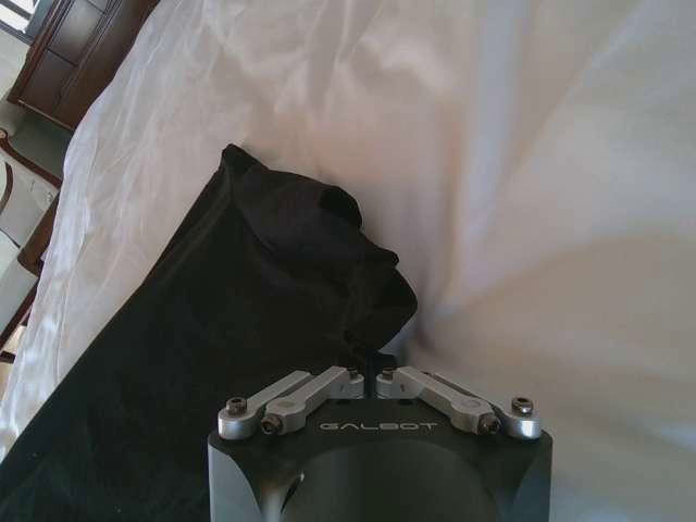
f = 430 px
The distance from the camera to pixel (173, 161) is 52.5 cm.
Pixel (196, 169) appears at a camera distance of 46.9 cm.
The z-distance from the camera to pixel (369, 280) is 21.0 cm.
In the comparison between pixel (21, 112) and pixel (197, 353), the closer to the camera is pixel (197, 353).
